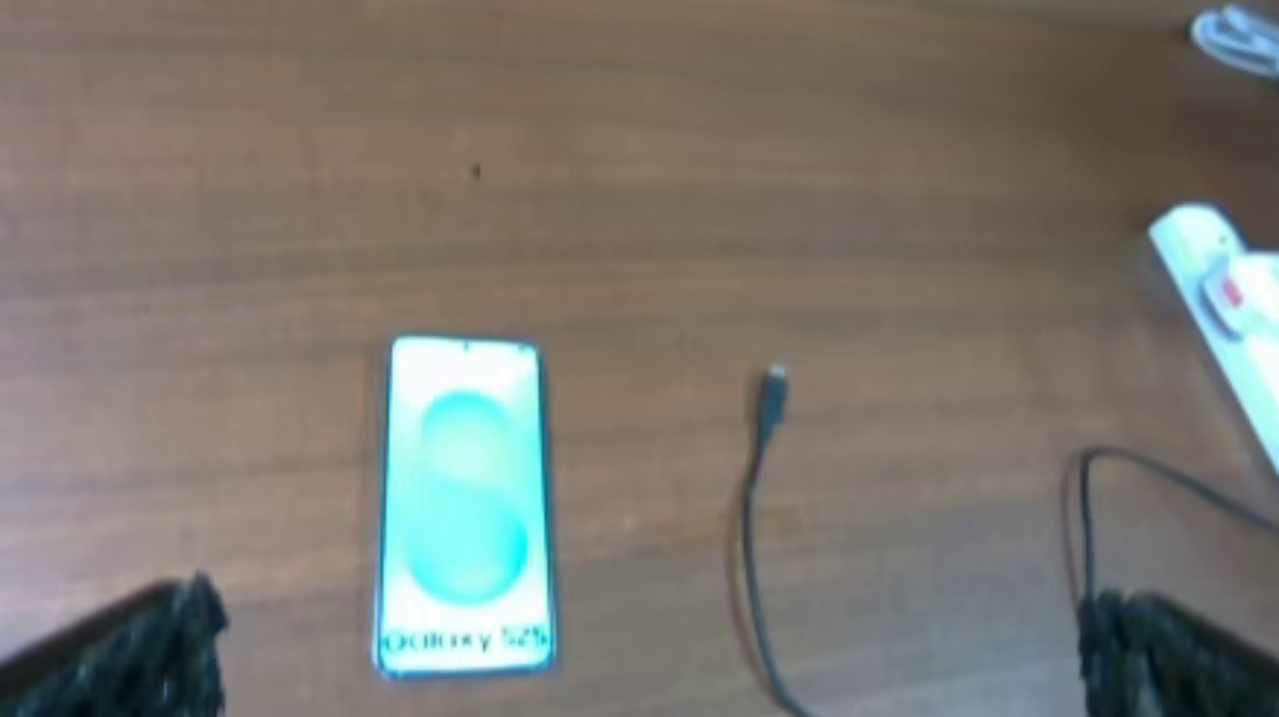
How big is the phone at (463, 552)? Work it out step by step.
Real size: about 14.5 cm
Edge pixels: (463, 338), (463, 671)
Apparent size = 671 - 338 = 333 px
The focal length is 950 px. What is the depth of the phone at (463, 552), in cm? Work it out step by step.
Distance = focal length * real size / apparent size = 950 * 14.5 / 333 = 41.4 cm
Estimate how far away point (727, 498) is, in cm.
44.8
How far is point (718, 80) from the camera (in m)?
0.599
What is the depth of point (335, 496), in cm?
39.0
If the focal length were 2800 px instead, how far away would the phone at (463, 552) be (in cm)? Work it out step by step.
Distance = focal length * real size / apparent size = 2800 * 14.5 / 333 = 121.9 cm
